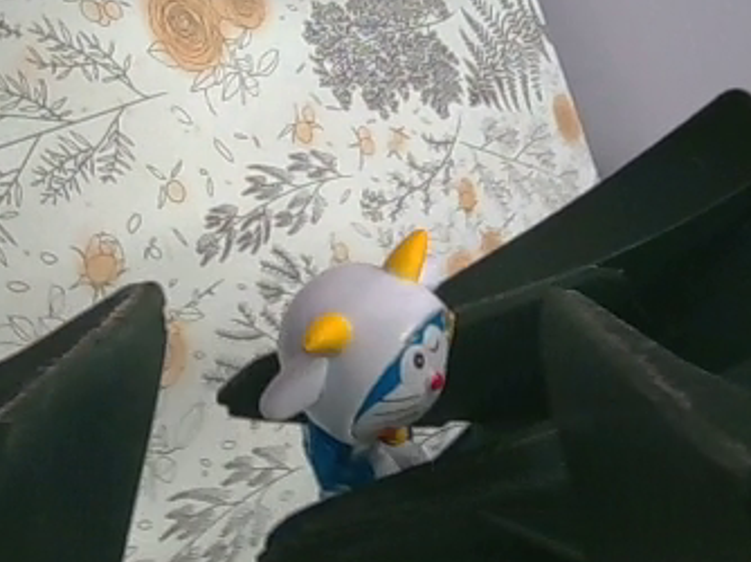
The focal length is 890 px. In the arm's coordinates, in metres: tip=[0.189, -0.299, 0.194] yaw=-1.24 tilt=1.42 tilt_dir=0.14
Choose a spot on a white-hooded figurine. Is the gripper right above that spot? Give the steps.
White-hooded figurine: at (365, 331)
Where the gripper would land: (352, 310)
Offset right in the image ≈ -0.009 m
Offset up in the image ≈ -0.008 m
Image right, in the arm's axes = (cos(yaw), sin(yaw)) = (cos(-1.24), sin(-1.24)) = (0.325, -0.946)
Image up, in the arm's axes = (-sin(yaw), cos(yaw)) = (0.946, 0.325)
Move = offset right × image right + offset up × image up = -0.009 × (0.325, -0.946) + (-0.008) × (0.946, 0.325) = (-0.010, 0.006) m
Goal = tip + move = (0.189, -0.299) + (-0.010, 0.006) = (0.179, -0.293) m
Distance to move = √((-0.010)² + 0.006²) = 0.012 m
Lined up (within 0.02 m)? 0.012 < 0.02, so yes
